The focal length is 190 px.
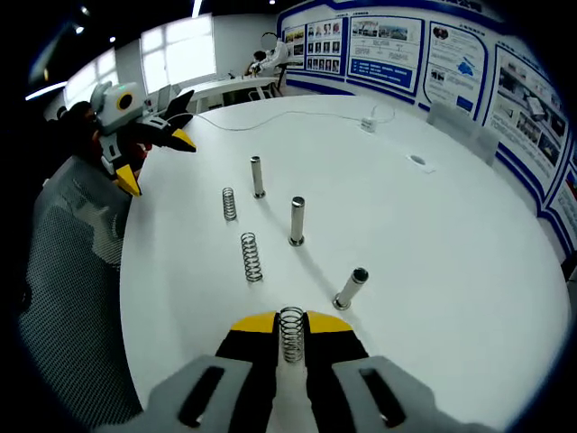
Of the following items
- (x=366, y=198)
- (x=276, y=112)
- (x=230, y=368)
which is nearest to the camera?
(x=230, y=368)

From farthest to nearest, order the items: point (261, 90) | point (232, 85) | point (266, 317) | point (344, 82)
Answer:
point (344, 82) → point (261, 90) → point (232, 85) → point (266, 317)

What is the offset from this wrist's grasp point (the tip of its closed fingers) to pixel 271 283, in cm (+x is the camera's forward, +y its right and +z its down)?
(4.9, -2.3, -0.4)

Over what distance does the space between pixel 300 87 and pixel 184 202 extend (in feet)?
13.69

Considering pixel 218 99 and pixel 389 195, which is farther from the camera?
pixel 218 99

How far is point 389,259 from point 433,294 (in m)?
0.07

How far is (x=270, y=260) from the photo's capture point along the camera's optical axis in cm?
19.2

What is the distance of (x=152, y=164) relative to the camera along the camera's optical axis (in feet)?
1.14

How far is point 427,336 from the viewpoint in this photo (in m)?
0.13

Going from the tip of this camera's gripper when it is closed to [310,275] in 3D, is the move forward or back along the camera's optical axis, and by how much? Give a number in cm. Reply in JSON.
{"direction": "forward", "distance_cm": 5.5}

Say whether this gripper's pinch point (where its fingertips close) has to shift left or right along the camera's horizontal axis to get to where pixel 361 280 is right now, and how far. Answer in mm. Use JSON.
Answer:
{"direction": "right", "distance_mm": 41}

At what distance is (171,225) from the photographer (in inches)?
8.71

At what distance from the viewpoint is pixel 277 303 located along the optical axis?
0.16 metres

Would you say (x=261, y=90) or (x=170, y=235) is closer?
(x=170, y=235)

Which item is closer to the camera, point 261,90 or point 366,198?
point 366,198

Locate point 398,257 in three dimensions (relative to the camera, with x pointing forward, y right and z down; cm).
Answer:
(19.2, 12.2, 4.0)

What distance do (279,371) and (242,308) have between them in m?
0.07

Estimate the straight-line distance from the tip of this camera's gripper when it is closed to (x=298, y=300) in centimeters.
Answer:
3.9

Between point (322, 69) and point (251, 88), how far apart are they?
154.2 centimetres

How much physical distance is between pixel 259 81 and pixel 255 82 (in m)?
0.04

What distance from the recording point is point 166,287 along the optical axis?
0.536 feet

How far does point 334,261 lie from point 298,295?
53 mm

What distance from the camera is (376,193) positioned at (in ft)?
0.88

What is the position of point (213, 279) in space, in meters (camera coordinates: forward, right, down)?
(0.175, -0.080, 0.057)

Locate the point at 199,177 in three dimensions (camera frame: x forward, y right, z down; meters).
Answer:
(0.295, -0.160, -0.079)

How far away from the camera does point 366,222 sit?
22.8 cm

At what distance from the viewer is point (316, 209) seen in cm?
24.2
